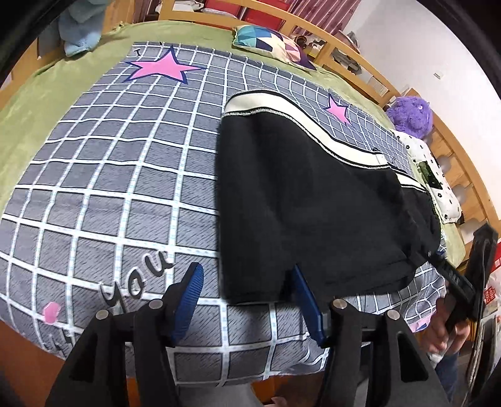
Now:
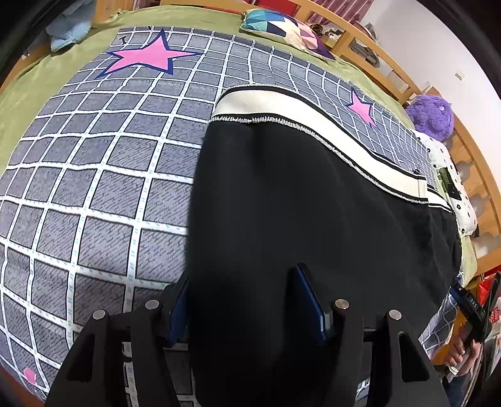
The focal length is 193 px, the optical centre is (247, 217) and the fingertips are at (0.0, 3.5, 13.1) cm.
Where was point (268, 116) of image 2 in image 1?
[261, 108]
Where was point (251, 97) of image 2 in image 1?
[251, 100]
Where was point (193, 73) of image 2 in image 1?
[203, 84]
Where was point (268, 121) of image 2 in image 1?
[261, 112]
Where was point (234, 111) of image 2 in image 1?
[239, 109]
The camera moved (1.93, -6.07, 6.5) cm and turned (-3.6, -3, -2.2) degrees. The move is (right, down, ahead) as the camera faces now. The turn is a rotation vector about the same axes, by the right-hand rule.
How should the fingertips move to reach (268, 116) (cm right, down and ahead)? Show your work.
Match in image 1: (261, 108)
Lens distortion: too large to triangulate
Estimated depth ≈ 15.0 cm
Right of the camera ≈ 1.8 cm
Down from the camera ≈ -8.7 cm
From the fingertips = (right, down, depth) − fingertips = (1.8, -8.7, 15.0) − (0.0, 3.5, 13.1) = (1.8, -12.2, 1.9) cm
Is that point where the fingertips would close? no
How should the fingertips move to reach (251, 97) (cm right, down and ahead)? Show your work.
Match in image 1: (251, 100)
Lens distortion: too large to triangulate
Estimated depth ≈ 14.9 cm
Right of the camera ≈ 0.3 cm
Down from the camera ≈ -10.8 cm
From the fingertips = (right, down, depth) − fingertips = (0.3, -10.8, 14.9) − (0.0, 3.5, 13.1) = (0.3, -14.3, 1.8) cm
Is that point where the fingertips would close? no
